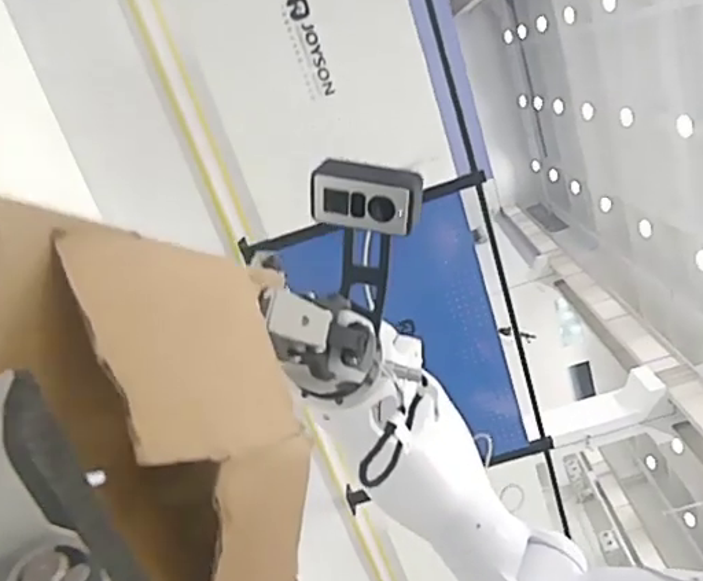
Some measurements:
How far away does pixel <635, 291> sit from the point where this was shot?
294.7in
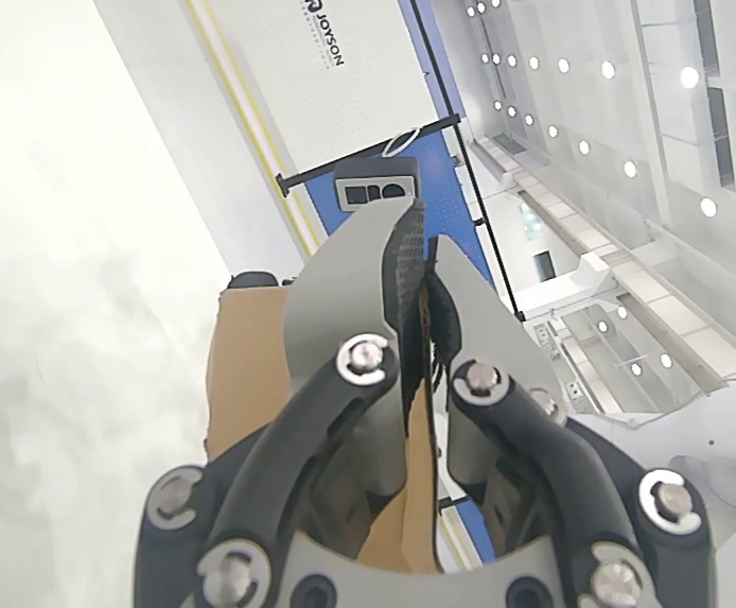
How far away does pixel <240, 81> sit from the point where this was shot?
117.3in
